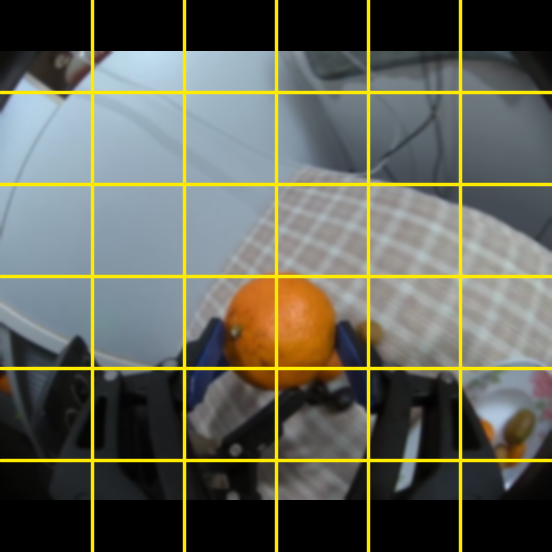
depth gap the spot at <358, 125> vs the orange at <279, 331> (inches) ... 9.0
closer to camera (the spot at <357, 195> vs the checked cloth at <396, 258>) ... checked cloth at <396, 258>
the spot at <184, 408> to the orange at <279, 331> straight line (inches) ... 2.2
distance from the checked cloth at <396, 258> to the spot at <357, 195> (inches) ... 4.3
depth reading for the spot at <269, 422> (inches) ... 3.5
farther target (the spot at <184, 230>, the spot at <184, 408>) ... spot at <184, 230>
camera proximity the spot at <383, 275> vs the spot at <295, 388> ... spot at <295, 388>
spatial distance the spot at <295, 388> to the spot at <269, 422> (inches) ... 1.0
